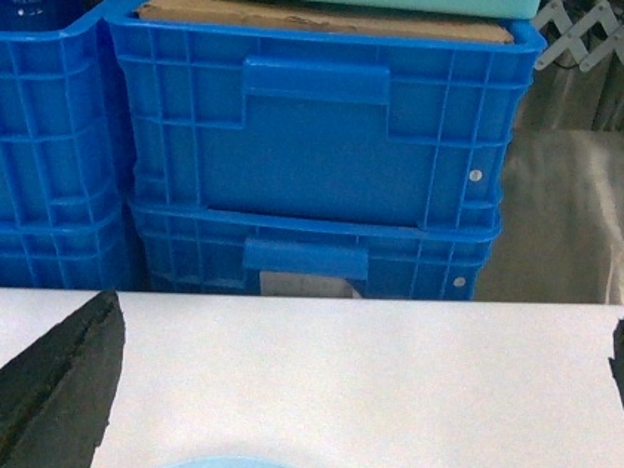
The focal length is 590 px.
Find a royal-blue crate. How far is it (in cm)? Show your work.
Position in the image: (261, 122)
Endpoints: (133, 117), (511, 125)
Span in the image = √((511 − 133)² + (125 − 117)²) = 378 px
True span ≈ 28.4 cm
Depth = focal length × true span ÷ span in the image = 590 × 28.4 ÷ 378 = 44.3 cm
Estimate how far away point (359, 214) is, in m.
0.485
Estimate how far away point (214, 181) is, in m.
0.474
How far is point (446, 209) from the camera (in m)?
0.476
